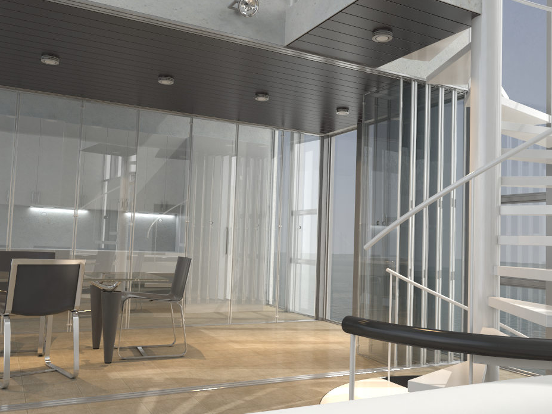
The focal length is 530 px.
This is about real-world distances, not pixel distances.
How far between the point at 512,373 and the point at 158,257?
13.5 feet

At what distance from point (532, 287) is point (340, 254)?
2992 millimetres

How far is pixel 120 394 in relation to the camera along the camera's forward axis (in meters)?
3.68

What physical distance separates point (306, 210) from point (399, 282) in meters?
2.79

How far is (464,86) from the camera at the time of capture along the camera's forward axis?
5.25 metres

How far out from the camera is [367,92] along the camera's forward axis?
5518 mm

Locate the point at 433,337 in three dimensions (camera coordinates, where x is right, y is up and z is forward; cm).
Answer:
(77, -64, 258)

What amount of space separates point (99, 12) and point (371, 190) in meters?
2.95

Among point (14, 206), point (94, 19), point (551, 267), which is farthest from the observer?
point (14, 206)

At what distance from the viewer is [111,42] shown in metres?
4.35

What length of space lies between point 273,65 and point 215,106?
170 cm

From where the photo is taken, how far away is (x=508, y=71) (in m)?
5.08

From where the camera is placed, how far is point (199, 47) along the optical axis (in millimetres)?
4403

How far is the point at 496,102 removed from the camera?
139 inches

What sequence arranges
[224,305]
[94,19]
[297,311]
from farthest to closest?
[297,311] > [224,305] > [94,19]

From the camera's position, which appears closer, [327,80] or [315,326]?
[327,80]

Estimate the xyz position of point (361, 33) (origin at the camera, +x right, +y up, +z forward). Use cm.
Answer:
(65, 131, 398)

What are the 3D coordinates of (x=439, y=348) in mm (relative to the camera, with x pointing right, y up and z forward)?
(799, -691, 2573)

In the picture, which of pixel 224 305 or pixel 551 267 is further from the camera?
pixel 224 305

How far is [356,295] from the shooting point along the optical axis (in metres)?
6.80

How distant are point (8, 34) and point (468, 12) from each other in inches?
139

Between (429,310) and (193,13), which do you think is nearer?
(193,13)

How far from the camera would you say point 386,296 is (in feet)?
16.2
